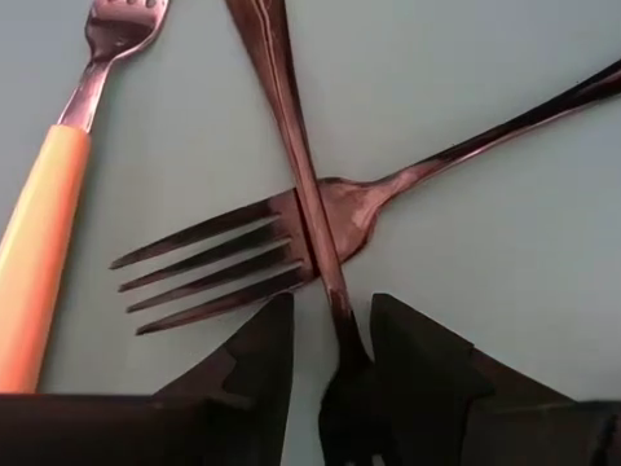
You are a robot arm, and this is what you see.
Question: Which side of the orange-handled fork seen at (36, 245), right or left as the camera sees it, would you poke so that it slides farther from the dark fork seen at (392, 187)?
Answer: right

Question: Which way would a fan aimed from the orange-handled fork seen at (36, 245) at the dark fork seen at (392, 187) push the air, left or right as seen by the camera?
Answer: right

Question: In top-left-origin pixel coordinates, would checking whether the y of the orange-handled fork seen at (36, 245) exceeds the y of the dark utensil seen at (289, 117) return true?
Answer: yes

